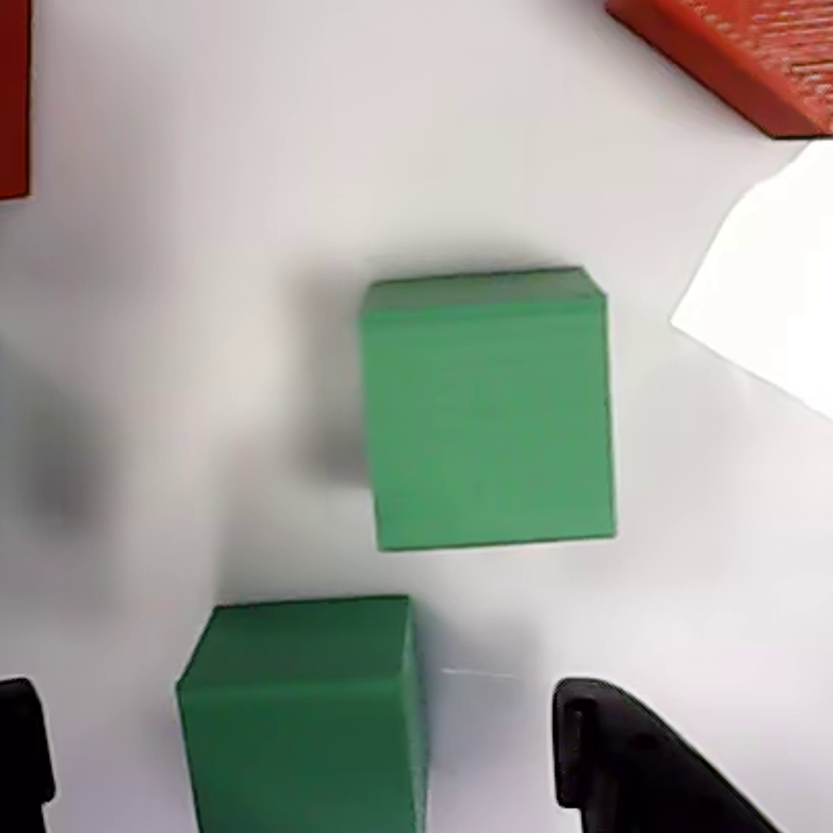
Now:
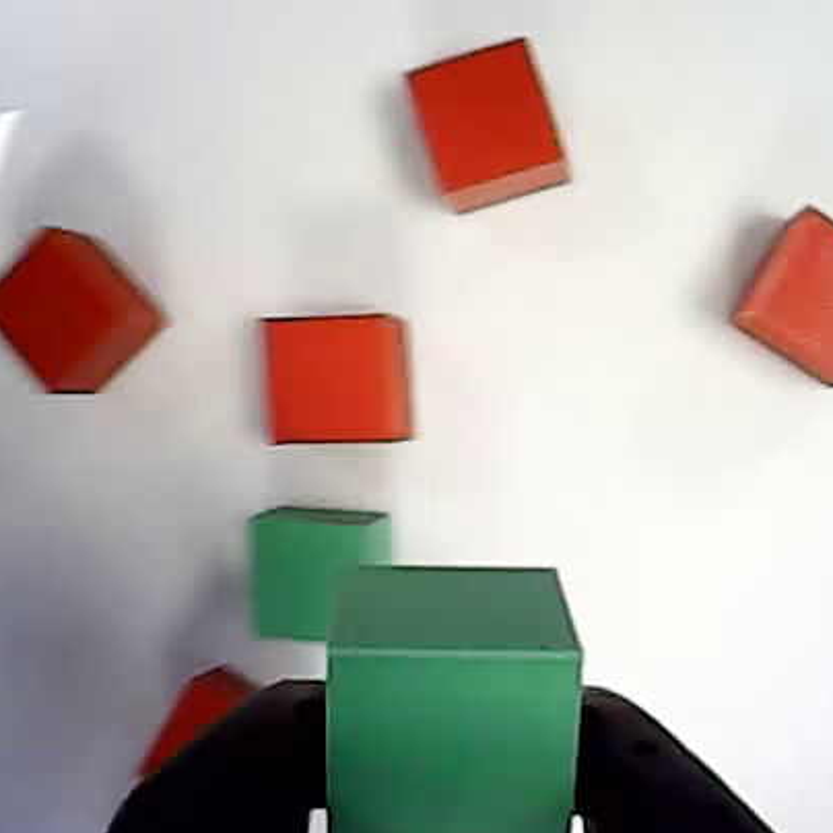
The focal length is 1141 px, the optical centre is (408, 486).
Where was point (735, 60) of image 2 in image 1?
out of view
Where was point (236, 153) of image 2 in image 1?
out of view
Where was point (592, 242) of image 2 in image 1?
out of view
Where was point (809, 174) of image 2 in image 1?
out of view
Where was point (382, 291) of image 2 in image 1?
out of view
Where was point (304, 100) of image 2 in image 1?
out of view
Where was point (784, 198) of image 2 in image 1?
out of view
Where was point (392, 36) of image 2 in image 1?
out of view
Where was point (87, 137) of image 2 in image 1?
out of view
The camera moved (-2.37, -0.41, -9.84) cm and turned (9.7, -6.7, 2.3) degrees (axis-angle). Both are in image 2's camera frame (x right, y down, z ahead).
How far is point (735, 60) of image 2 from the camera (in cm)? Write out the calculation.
In image 1: out of view, so can't triangulate
Estimated depth ≈ 21.1 cm
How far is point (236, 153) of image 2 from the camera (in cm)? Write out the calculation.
In image 1: out of view, so can't triangulate
Estimated depth ≈ 22.3 cm
